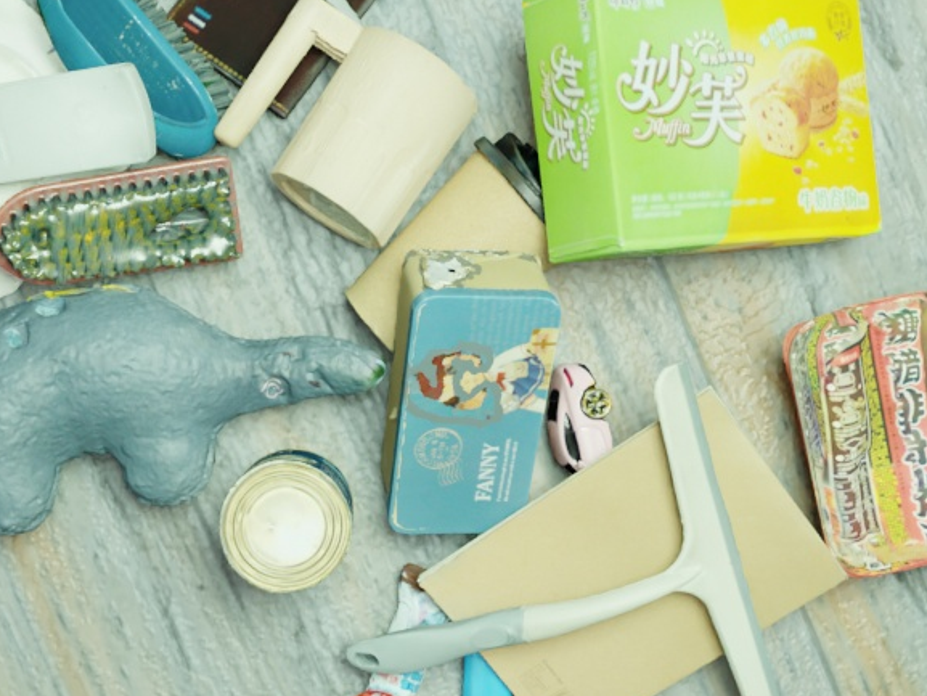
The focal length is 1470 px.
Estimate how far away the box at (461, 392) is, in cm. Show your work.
Opposite edges: (488, 250), (447, 535)
True span parallel to the image plane ≈ 16.8 cm
Apparent span = √((488 − 447)² + (535 − 250)²) = 288 px
Depth = focal length × true span / apparent span = 1470 × 16.8 / 288 = 85.8 cm
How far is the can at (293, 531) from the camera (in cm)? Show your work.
Opposite edges: (283, 450), (283, 593)
True span parallel to the image plane ≈ 8.4 cm
Apparent span = 593 − 450 = 143 px
Depth = focal length × true span / apparent span = 1470 × 8.4 / 143 = 86.3 cm
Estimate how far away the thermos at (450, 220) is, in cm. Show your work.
Opposite edges: (531, 145), (369, 330)
True span parallel to the image plane ≈ 14.8 cm
Apparent span = √((531 − 369)² + (330 − 145)²) = 246 px
Depth = focal length × true span / apparent span = 1470 × 14.8 / 246 = 88.4 cm
